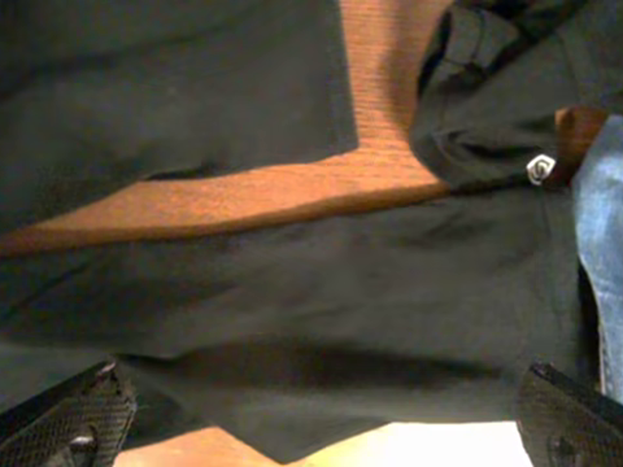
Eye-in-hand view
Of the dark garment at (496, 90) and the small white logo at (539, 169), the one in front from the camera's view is the dark garment.
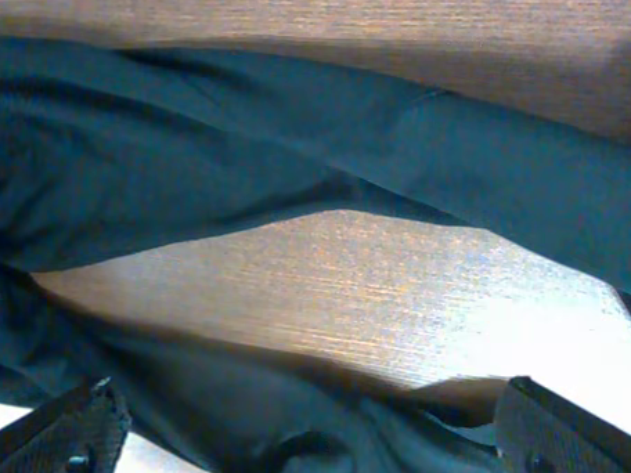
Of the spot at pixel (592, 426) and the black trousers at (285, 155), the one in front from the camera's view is the spot at pixel (592, 426).
